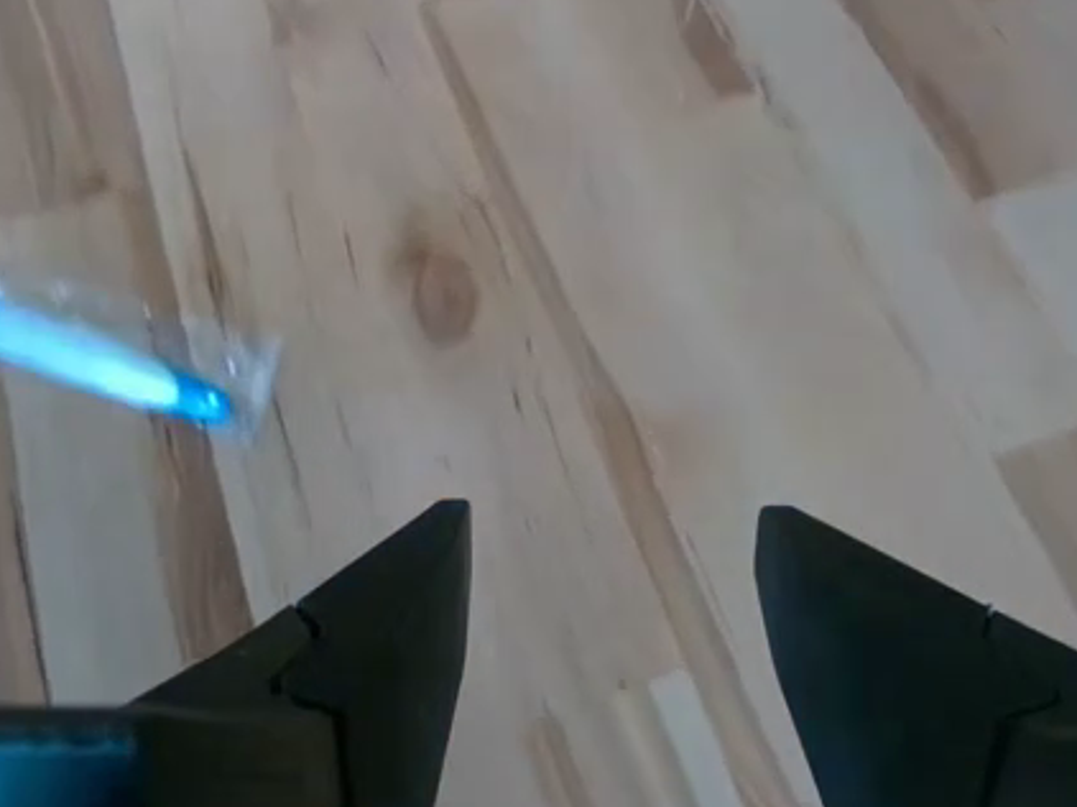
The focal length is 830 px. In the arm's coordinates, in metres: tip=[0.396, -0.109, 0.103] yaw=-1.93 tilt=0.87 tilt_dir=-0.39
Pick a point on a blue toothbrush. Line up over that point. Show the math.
Blue toothbrush: pixel (62, 351)
Going straight down, the gripper lands at: (576, 688)
Gap right in the image ≈ -0.123 m
Gap up in the image ≈ 0.072 m
Image right, in the arm's axes = (cos(yaw), sin(yaw)) = (cos(-1.93), sin(-1.93)) = (-0.352, -0.936)
Image up, in the arm's axes = (-sin(yaw), cos(yaw)) = (0.936, -0.352)
Move = gap right × image right + gap up × image up = -0.123 × (-0.352, -0.936) + 0.072 × (0.936, -0.352) = (0.111, 0.090) m
Target = tip + move = (0.396, -0.109) + (0.111, 0.090) = (0.507, -0.019) m
Length of the move = √(0.111² + 0.090²) = 0.143 m
Lined up to begin with (within 0.02 m)? 0.143 ≥ 0.02, so no
